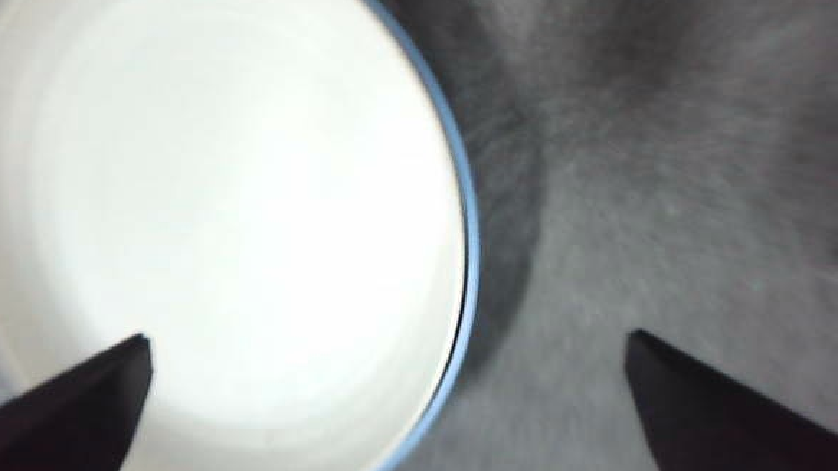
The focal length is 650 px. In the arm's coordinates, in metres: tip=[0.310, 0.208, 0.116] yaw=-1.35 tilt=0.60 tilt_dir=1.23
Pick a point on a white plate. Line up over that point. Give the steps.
White plate: at (202, 162)
Going straight down, the gripper lands at: (530, 280)
Gap right in the image ≈ -0.116 m
Gap up in the image ≈ 0.034 m
Image right, in the arm's axes = (cos(yaw), sin(yaw)) = (cos(-1.35), sin(-1.35)) = (0.219, -0.976)
Image up, in the arm's axes = (-sin(yaw), cos(yaw)) = (0.976, 0.219)
Move = gap right · image right + gap up · image up = -0.116 · (0.219, -0.976) + 0.034 · (0.976, 0.219) = (0.008, 0.121) m
Target = tip + move = (0.310, 0.208) + (0.008, 0.121) = (0.318, 0.329) m
Length of the move = √(0.008² + 0.121²) = 0.121 m
Lined up to begin with (within 0.02 m)? 0.121 ≥ 0.02, so no
